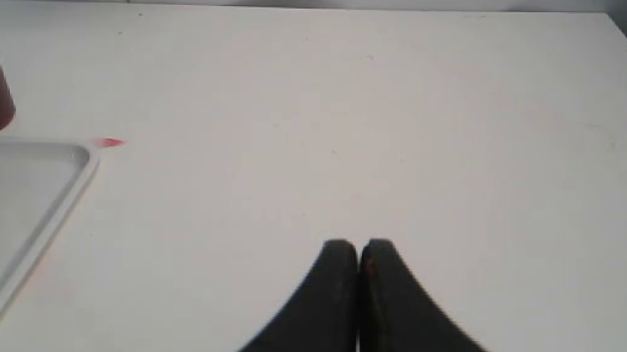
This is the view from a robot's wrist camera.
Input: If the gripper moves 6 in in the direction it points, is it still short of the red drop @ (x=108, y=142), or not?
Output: yes
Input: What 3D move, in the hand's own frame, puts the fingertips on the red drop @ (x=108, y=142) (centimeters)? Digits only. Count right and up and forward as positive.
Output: -18.6, -9.0, 34.7
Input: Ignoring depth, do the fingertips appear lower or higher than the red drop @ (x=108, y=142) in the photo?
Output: lower
